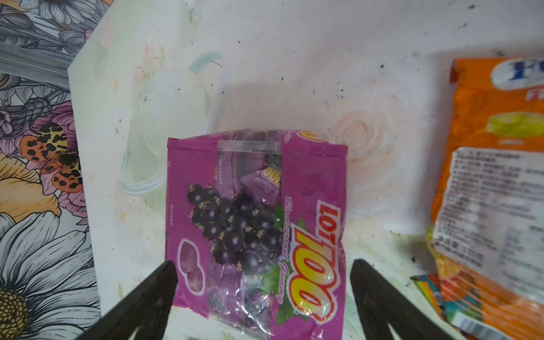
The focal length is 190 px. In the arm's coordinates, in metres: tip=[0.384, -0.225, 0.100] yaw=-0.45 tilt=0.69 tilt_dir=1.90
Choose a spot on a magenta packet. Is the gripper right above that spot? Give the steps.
Magenta packet: at (255, 252)
Spot straight below the gripper: (284, 252)
Offset right in the picture ≈ -0.020 m
Offset up in the picture ≈ -0.003 m
Picture right, in the arm's axes = (cos(yaw), sin(yaw)) = (cos(-0.45), sin(-0.45)) = (0.900, -0.435)
Picture up, in the arm's axes = (-sin(yaw), cos(yaw)) = (0.435, 0.900)
Move = offset right × picture right + offset up × picture up = -0.020 × (0.900, -0.435) + (-0.003) × (0.435, 0.900) = (-0.019, 0.006) m
Goal = tip + move = (0.384, -0.225) + (-0.019, 0.006) = (0.365, -0.219) m
Distance to move = √((-0.019)² + 0.006²) = 0.01992 m
Lined up (within 0.02 m)? 0.01992 < 0.02, so yes
